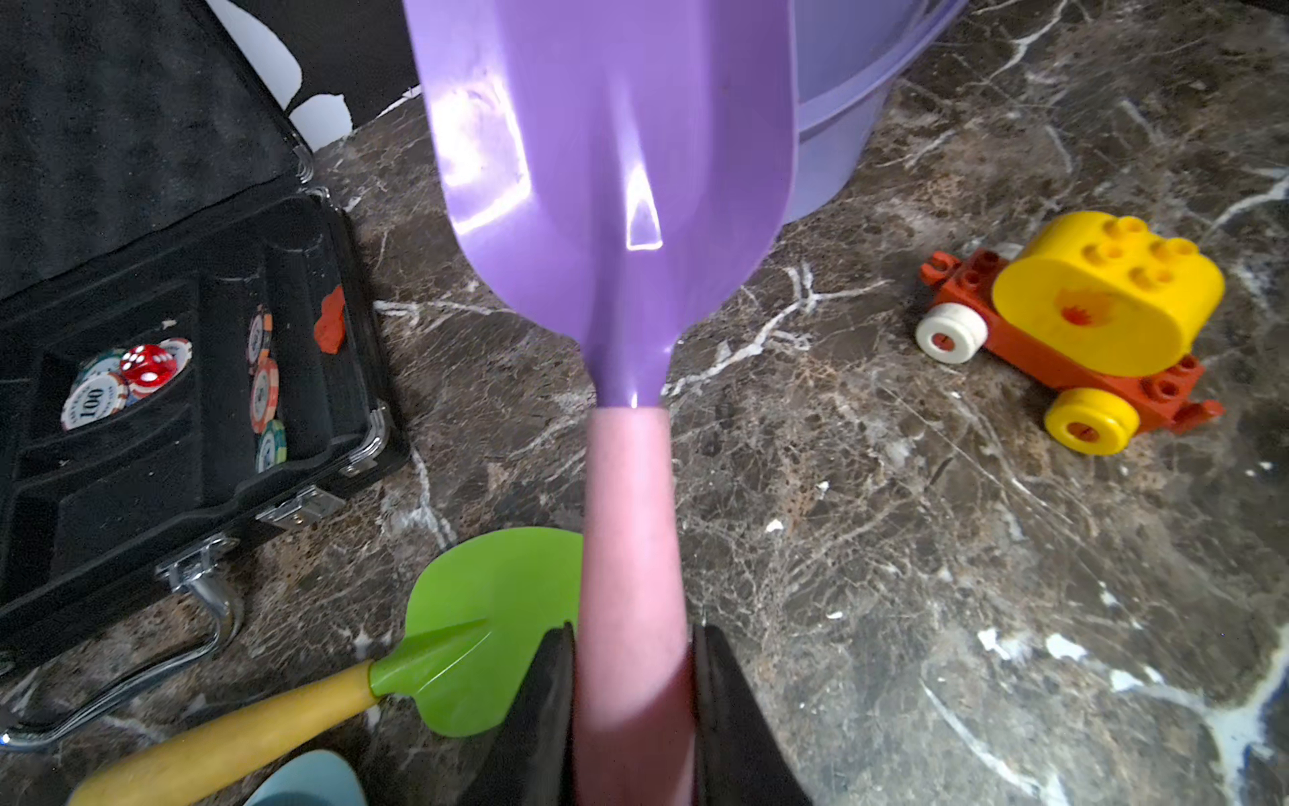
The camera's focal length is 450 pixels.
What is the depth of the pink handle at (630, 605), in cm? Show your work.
Actual size ≈ 1.8 cm
Endpoints: (581, 605), (685, 605)
Size in pixels = 685 - 581 = 104 px
Depth = focal length · actual size / size in pixels = 450 · 1.8 / 104 = 7.8 cm
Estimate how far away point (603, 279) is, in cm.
9.4
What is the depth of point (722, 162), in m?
0.09
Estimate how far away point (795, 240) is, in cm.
28.0
